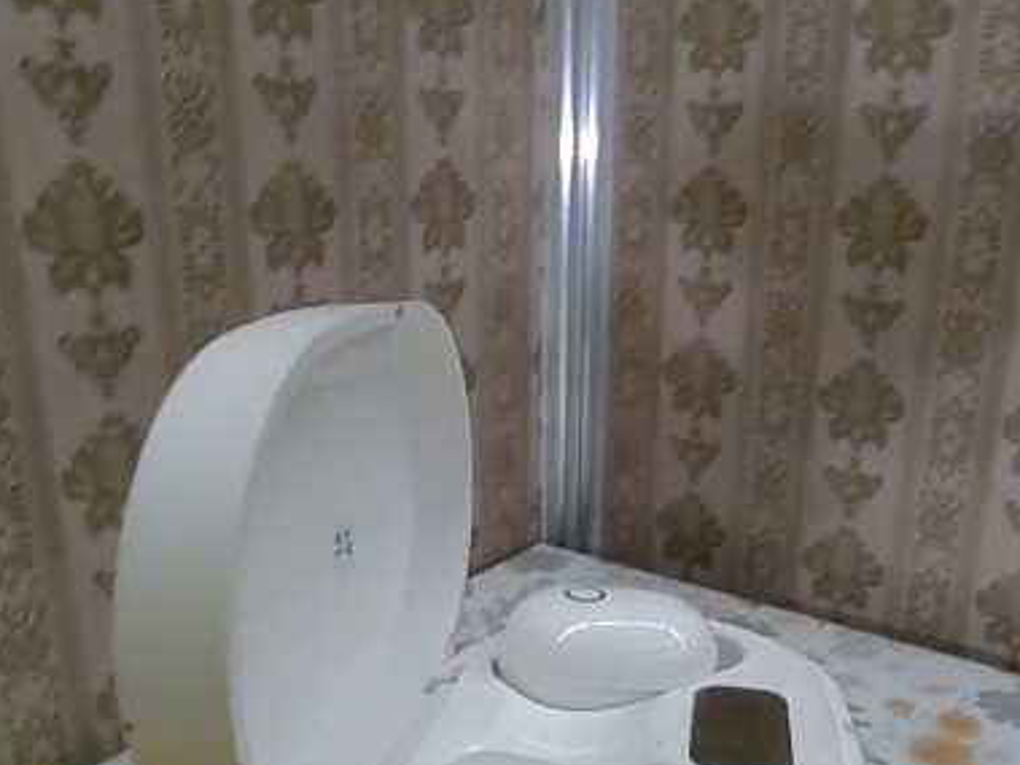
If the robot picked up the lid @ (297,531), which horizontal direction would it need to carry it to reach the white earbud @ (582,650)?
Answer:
Right.
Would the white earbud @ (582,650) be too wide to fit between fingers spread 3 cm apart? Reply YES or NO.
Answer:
NO.
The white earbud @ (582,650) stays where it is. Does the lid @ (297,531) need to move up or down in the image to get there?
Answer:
Down.
